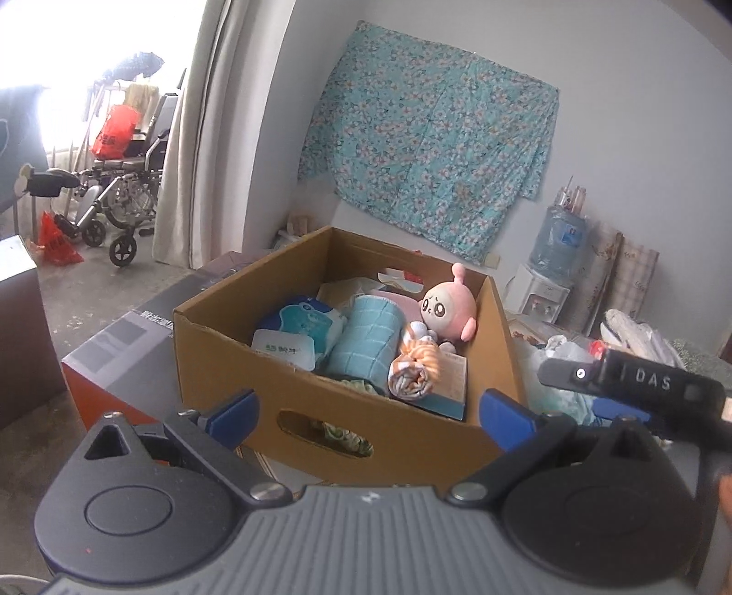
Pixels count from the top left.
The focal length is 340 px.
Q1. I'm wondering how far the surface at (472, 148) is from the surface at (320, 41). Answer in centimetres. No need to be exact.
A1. 107 centimetres

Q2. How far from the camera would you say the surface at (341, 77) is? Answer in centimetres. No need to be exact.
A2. 175 centimetres

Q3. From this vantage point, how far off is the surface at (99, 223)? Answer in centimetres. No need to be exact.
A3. 155 centimetres

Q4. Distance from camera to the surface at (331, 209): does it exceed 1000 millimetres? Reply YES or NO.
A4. YES

